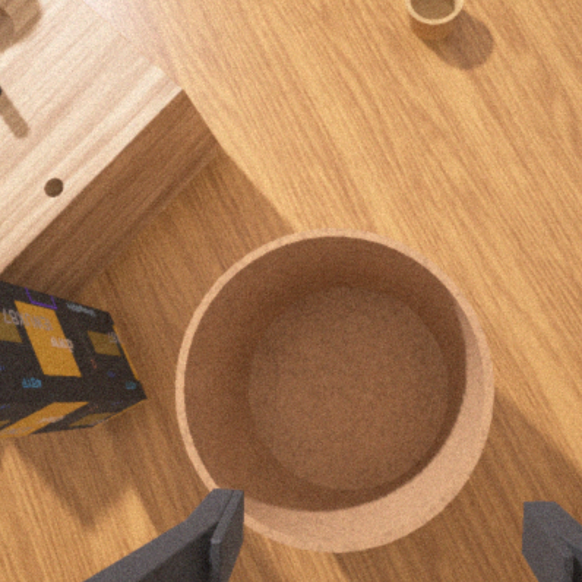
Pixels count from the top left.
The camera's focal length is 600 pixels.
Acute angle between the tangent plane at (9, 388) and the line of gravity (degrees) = 0
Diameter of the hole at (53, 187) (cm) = 1
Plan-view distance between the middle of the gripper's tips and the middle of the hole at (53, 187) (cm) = 20
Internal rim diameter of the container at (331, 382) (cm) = 11
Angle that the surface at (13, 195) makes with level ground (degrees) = 0
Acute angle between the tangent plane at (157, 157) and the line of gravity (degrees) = 0
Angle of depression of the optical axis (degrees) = 77
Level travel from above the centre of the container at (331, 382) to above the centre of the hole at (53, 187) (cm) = 16
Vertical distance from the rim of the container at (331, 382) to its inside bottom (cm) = 10
